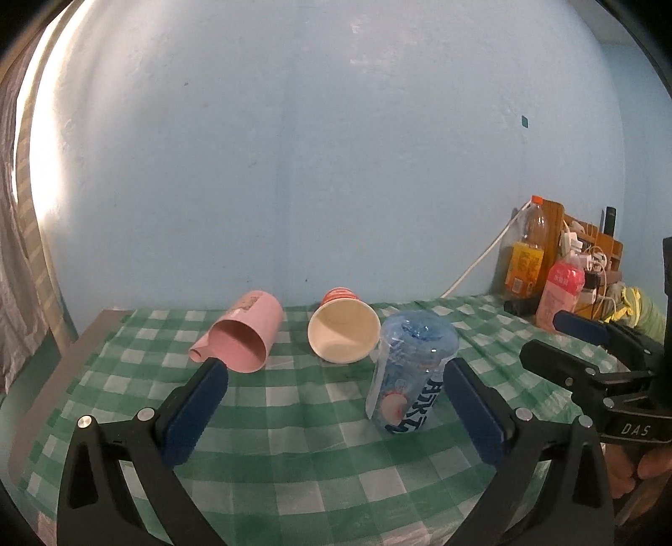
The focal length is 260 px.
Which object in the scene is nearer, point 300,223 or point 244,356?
point 244,356

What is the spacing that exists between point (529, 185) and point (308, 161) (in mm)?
580

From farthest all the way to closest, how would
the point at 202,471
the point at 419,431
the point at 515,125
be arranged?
1. the point at 515,125
2. the point at 419,431
3. the point at 202,471

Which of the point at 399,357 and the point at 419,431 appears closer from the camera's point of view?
the point at 399,357

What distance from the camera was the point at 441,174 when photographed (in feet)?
1.43

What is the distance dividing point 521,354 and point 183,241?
0.45 m

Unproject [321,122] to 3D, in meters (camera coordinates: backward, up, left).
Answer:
(-0.352, 0.253, 0.021)

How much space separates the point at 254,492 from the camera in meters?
0.14

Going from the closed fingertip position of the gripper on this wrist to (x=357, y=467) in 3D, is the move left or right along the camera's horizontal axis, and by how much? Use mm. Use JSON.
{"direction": "right", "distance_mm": 20}

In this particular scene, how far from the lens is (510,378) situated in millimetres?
285

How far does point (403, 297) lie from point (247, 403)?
14.73 inches

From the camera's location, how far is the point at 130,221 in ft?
1.06

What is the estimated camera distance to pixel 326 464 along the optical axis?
0.18 m

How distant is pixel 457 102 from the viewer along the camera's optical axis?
0.38 meters

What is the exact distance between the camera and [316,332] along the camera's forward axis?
32.5 cm

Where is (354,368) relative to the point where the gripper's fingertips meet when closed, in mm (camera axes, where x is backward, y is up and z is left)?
(-183, -73, -26)

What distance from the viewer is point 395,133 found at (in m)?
0.39

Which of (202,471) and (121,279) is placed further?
(121,279)

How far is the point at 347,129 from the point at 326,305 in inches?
11.23

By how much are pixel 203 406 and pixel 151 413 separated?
0.02 meters

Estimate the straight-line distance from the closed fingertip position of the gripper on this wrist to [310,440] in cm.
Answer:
13.6

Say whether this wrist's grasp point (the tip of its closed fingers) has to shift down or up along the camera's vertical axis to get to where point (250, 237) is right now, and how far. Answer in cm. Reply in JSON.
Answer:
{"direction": "up", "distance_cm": 10.7}

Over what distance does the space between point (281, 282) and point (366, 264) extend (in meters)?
0.15

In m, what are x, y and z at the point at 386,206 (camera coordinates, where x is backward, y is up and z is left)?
(-0.434, 0.134, -0.091)

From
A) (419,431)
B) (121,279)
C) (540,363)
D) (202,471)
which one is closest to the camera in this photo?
(540,363)

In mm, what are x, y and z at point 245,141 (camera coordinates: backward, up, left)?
(-335, 216, 136)

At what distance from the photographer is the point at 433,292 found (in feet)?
1.74
